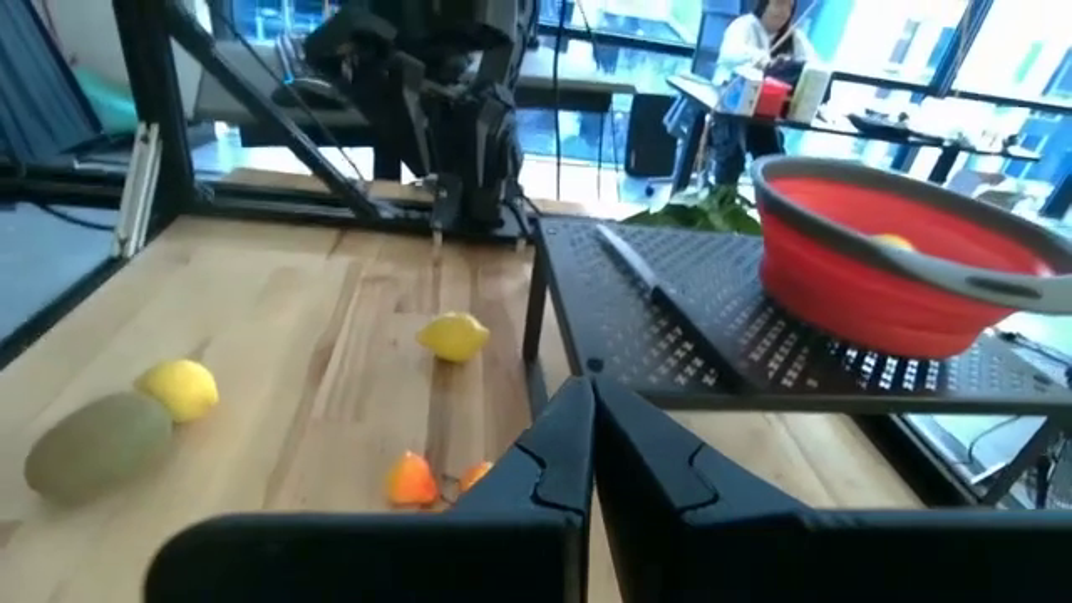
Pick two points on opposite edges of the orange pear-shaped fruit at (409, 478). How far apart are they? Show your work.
Actual size ≈ 2.9 cm
Opposite edges: (387, 478), (432, 478)
Size in pixels = 432 − 387 = 45 px
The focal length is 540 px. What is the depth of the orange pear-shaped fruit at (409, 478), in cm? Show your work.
Depth = focal length × actual size / size in pixels = 540 × 2.9 / 45 = 34.8 cm
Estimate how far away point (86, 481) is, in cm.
31.0
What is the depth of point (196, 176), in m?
0.69
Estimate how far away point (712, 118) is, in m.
2.49
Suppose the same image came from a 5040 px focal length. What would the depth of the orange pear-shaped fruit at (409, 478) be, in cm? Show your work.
Depth = focal length × actual size / size in pixels = 5040 × 2.9 / 45 = 324.8 cm
